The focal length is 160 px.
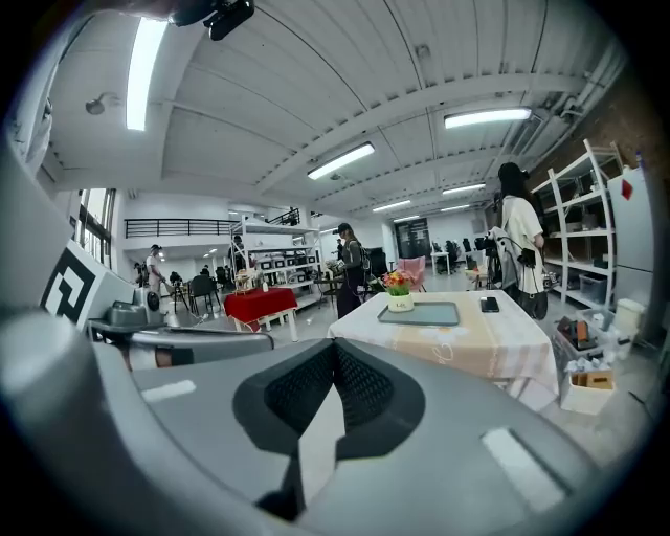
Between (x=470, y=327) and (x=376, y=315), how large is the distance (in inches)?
16.08

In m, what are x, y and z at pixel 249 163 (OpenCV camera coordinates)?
(-1.541, -1.760, 2.359)

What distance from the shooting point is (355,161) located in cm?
283.4

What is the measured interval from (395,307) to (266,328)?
2528 mm

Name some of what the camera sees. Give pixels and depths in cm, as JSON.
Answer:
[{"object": "pot", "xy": [400, 303], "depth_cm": 71.1}]

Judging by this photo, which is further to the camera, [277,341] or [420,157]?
[420,157]

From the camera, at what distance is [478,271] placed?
4.989 feet

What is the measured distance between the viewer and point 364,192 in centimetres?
438.6

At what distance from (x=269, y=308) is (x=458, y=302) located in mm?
1793

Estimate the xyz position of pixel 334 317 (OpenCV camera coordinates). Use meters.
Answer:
(-0.030, 1.018, 2.823)

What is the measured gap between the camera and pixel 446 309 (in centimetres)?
63.3

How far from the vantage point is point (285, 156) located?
2.377 meters

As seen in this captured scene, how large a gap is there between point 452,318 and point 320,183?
12.615ft

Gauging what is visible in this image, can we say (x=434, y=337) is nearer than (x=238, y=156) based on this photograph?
Yes

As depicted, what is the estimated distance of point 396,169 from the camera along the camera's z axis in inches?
126.27

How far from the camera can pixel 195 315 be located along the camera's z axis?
2.645 m

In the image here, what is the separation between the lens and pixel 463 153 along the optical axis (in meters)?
2.350

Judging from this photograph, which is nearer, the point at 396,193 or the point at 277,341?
the point at 277,341
